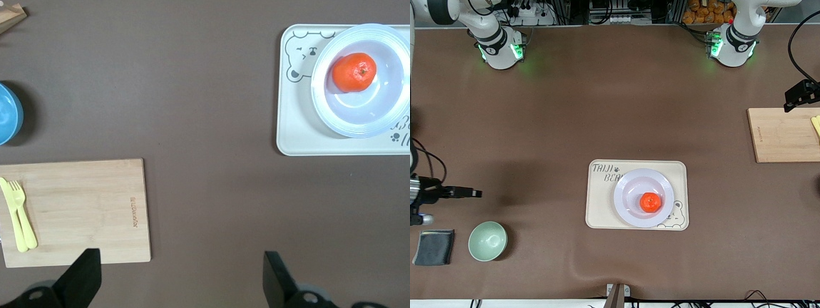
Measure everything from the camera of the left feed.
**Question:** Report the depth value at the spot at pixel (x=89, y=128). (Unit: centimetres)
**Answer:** 58

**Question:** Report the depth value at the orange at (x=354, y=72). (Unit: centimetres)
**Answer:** 53

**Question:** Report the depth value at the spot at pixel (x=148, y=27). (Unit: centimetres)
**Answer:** 55

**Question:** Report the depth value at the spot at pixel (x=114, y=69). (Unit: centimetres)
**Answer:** 56

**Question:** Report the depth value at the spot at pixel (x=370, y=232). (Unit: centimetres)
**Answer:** 64

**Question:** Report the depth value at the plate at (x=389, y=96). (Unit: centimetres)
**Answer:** 59

